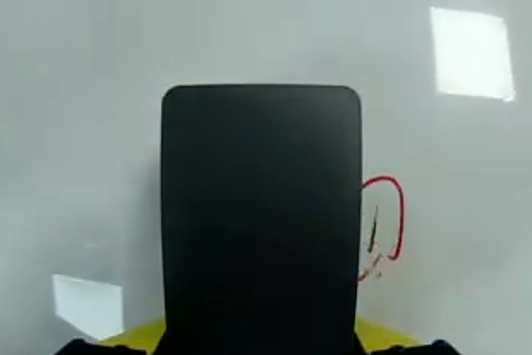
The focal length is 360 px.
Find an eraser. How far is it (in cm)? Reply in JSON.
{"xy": [259, 271], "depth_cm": 8.5}
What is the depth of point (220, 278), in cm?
8.6
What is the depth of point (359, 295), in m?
0.127
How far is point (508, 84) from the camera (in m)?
0.116
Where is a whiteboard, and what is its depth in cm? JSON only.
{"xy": [108, 31], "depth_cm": 13.9}
